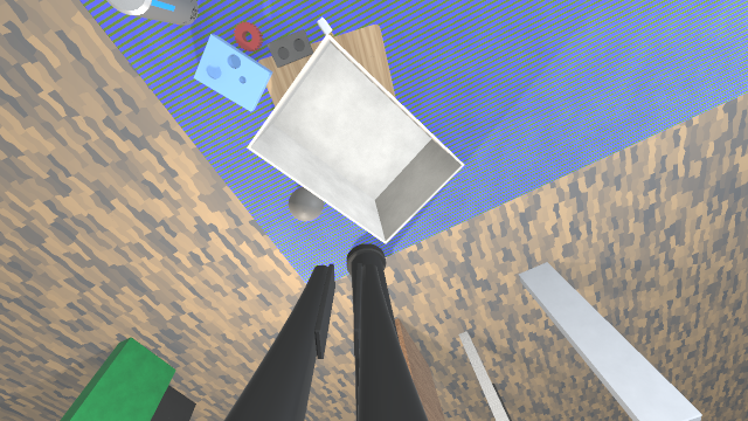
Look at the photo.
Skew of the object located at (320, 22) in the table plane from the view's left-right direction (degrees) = 54
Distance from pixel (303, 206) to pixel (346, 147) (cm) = 14
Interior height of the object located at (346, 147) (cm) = 16
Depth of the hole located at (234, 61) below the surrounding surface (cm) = 2
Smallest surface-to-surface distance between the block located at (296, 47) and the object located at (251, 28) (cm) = 1
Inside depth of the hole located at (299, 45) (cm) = 2
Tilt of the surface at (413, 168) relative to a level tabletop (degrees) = 89
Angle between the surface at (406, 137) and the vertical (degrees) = 90
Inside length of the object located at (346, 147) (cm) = 24
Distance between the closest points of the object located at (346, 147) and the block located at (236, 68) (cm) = 3
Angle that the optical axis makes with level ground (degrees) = 62
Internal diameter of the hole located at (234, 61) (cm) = 2
